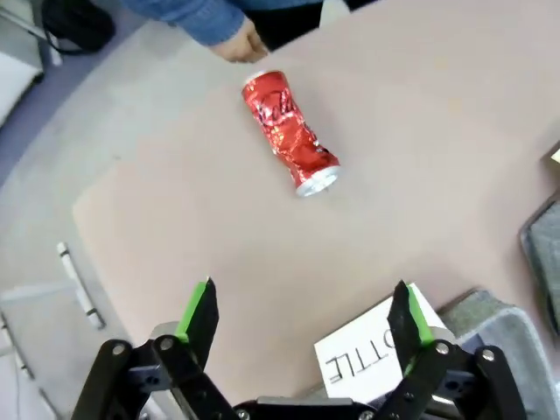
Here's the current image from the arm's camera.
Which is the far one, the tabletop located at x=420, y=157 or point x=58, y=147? Point x=58, y=147.
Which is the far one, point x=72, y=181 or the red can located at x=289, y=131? Point x=72, y=181.
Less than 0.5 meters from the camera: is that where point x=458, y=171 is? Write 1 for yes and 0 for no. 1
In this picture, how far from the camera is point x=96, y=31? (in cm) 115.9 centimeters.
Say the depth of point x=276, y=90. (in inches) 11.2 inches.
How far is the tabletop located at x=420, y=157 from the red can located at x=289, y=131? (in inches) 5.5 inches.
